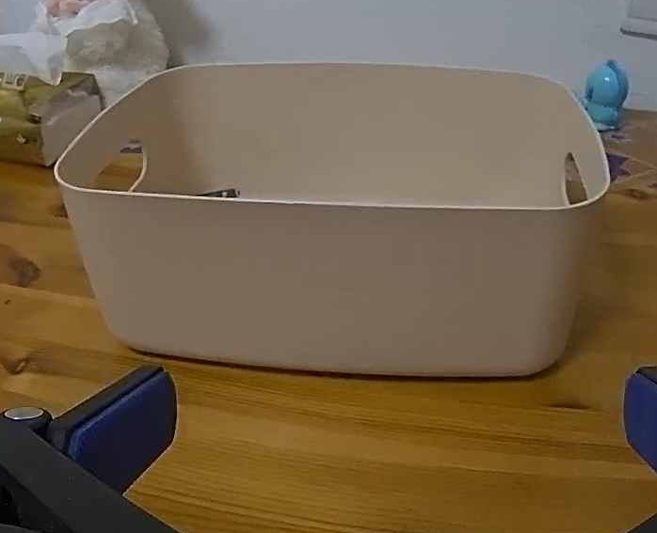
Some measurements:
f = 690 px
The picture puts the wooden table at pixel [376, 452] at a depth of 35 cm.
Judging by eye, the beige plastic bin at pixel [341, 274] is 34 cm from the camera.
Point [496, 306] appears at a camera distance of 35 cm.
